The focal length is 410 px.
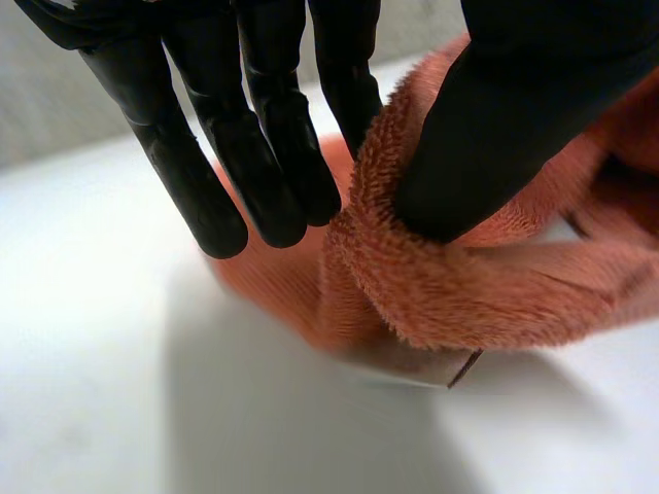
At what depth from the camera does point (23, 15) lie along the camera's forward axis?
536 millimetres

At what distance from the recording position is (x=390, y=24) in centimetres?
67.1

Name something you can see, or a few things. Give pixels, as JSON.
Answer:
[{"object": "towel", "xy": [463, 288]}]

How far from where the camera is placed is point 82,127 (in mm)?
612

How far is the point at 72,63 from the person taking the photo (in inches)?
22.52

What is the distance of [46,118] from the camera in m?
0.594

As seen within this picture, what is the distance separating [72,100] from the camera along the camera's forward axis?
1.944 feet

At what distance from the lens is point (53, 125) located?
0.600 meters
